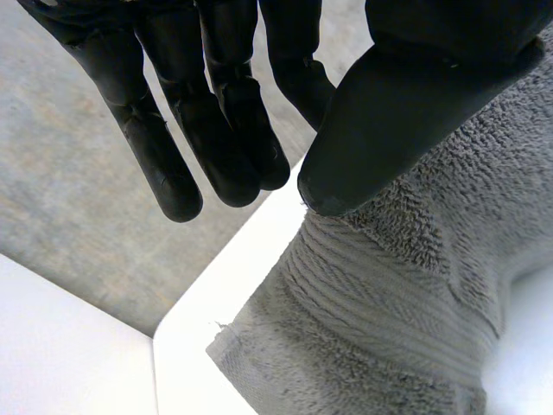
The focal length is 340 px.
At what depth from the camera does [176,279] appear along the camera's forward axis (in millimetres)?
786

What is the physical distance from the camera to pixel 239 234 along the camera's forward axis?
0.790 meters

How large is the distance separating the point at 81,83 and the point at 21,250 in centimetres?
34.3

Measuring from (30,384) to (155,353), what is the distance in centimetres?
27.0

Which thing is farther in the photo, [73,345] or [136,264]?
[136,264]

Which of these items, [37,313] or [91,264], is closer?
[37,313]

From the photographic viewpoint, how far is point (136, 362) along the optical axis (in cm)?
65.6

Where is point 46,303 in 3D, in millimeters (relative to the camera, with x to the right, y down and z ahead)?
(-423, 170, 616)

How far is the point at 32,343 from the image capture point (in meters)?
0.517

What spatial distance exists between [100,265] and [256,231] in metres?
0.337

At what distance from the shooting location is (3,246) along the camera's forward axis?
25.28 inches

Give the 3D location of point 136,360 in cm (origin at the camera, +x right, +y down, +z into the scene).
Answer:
(-27.7, 29.5, 66.4)

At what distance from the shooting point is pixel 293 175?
801 mm

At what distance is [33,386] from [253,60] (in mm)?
694

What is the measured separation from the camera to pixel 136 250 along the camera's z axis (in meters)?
0.736

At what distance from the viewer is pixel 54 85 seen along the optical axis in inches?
24.08

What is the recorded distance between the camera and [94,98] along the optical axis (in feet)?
2.101

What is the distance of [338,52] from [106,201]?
624mm

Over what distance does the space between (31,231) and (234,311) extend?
16.96 inches

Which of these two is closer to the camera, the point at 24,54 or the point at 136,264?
the point at 24,54

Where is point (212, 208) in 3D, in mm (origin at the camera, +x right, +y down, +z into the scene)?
(-149, -4, 778)
